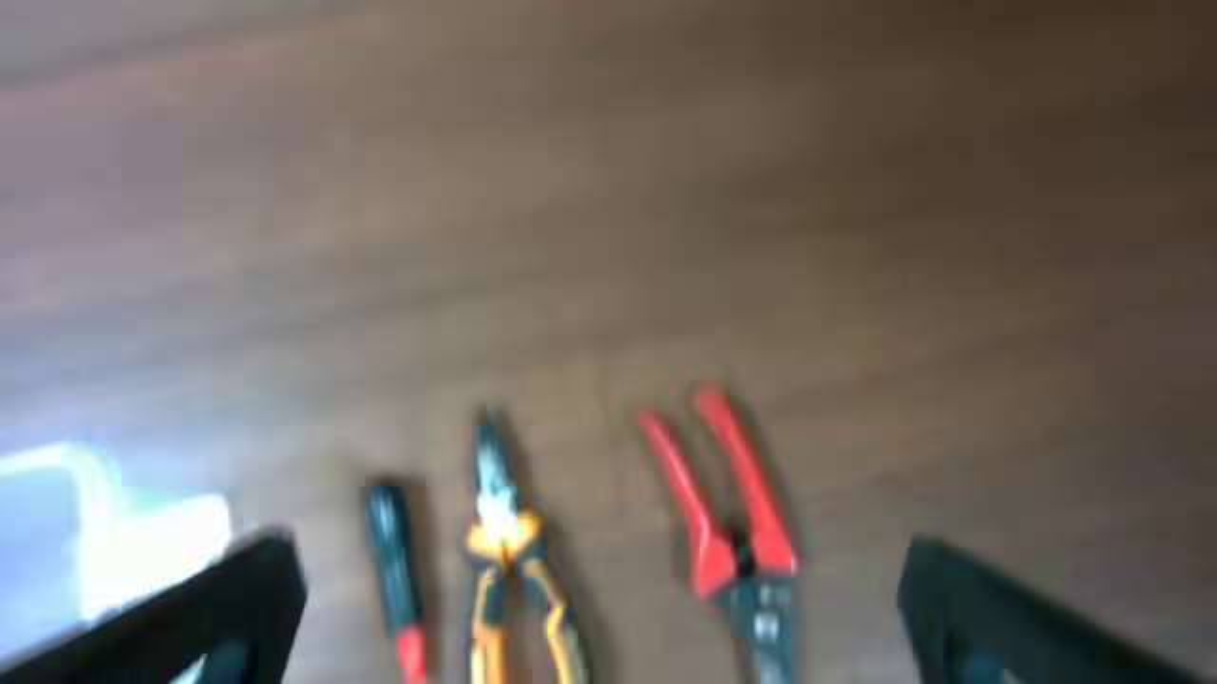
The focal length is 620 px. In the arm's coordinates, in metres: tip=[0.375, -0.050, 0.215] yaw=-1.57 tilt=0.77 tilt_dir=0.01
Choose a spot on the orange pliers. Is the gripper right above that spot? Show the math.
Orange pliers: pixel (502, 534)
Going straight down, the gripper lands at: (608, 562)
Gap right in the picture ≈ -0.052 m
Gap up in the picture ≈ 0.013 m
Picture right, in the arm's axes = (cos(yaw), sin(yaw)) = (cos(-1.57), sin(-1.57)) = (0.001, -1.000)
Picture up, in the arm's axes = (-sin(yaw), cos(yaw)) = (1.000, 0.001)
Move = gap right × picture right + gap up × picture up = -0.052 × (0.001, -1.000) + 0.013 × (1.000, 0.001) = (0.013, 0.052) m
New position = tip + move = (0.375, -0.050) + (0.013, 0.052) = (0.388, 0.002) m
Length of the move = √(0.013² + 0.052²) = 0.054 m
Lined up (within 0.02 m)? 0.054 ≥ 0.02, so no
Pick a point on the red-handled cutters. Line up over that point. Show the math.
Red-handled cutters: pixel (765, 521)
Going straight down, the gripper lands at: (608, 562)
Gap right in the picture ≈ 0.078 m
Gap up in the picture ≈ 0.020 m
Picture right, in the arm's axes = (cos(yaw), sin(yaw)) = (cos(-1.57), sin(-1.57)) = (0.001, -1.000)
Picture up, in the arm's axes = (-sin(yaw), cos(yaw)) = (1.000, 0.001)
Move = gap right × picture right + gap up × picture up = 0.078 × (0.001, -1.000) + 0.020 × (1.000, 0.001) = (0.020, -0.078) m
New position = tip + move = (0.375, -0.050) + (0.020, -0.078) = (0.395, -0.128) m
Length of the move = √(0.020² + (-0.078)²) = 0.081 m
Lined up to begin with (within 0.02 m)? 0.081 ≥ 0.02, so no
